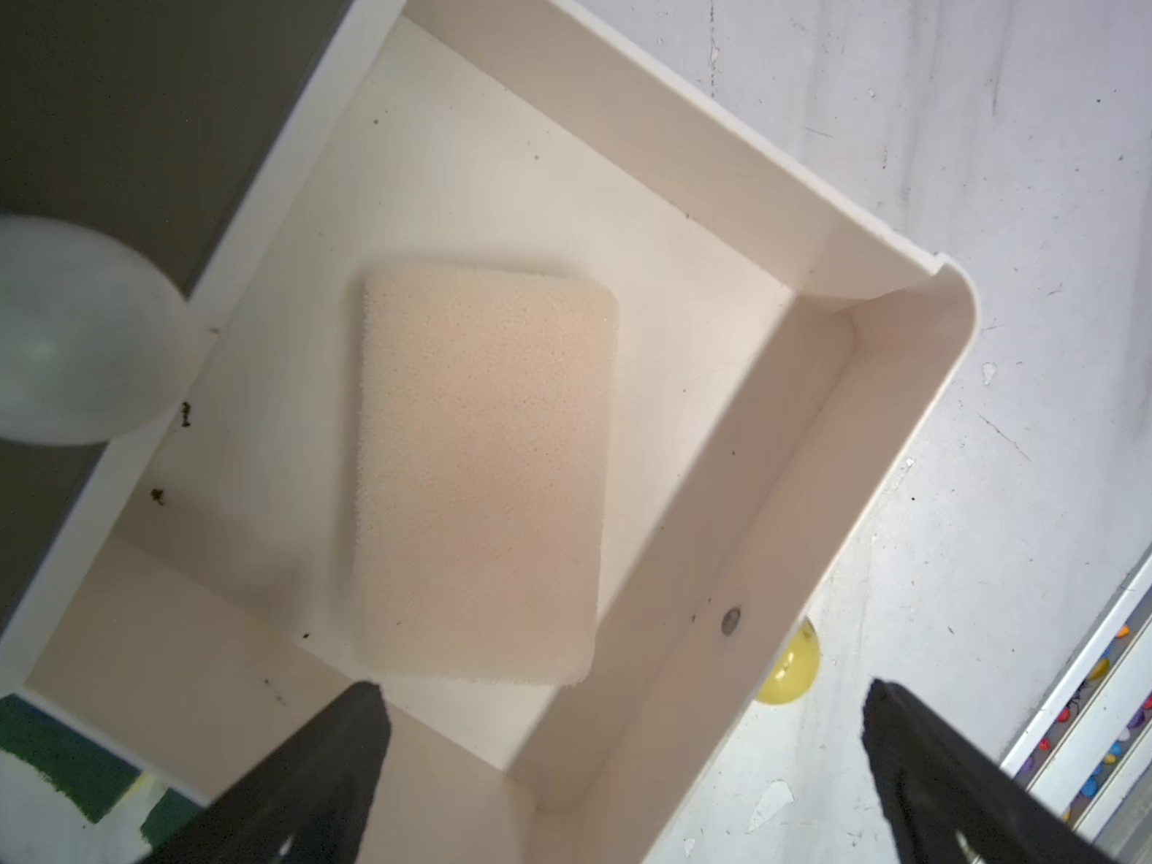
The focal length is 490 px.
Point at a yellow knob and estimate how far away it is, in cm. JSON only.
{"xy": [790, 675], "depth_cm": 14.1}
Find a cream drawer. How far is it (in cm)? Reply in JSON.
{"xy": [888, 363], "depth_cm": 13.8}
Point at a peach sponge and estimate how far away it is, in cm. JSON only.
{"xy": [481, 470], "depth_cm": 14.2}
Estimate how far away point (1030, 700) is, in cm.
24.2
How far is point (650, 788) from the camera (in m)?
0.136
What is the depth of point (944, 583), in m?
0.242
